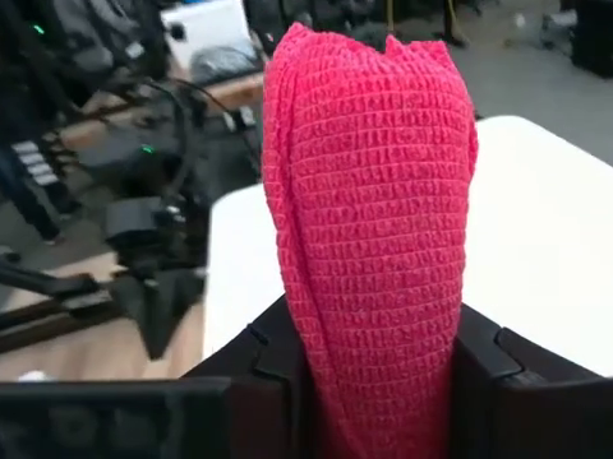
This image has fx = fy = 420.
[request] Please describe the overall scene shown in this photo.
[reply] A bright pinkish-red textured cloth is held between dark gripper jaws in the foreground. Behind it is a plain white surface, and dark robotic equipment with cables appears blurred on the left. A grey floor is visible in the background.
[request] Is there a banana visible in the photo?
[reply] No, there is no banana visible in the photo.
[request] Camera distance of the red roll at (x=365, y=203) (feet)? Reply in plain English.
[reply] It's roughly 0.2 feet from the lens.
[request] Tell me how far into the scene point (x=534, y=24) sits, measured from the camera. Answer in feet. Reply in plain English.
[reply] 12.1 feet from the camera.
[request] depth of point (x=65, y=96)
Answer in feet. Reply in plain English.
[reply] Its depth is about 5.3 feet.
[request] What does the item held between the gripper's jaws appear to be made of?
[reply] It appears to be made of a soft, textured fabric.
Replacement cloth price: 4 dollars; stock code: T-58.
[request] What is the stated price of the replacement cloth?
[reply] 4 dollars
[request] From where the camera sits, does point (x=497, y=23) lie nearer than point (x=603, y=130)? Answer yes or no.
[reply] no
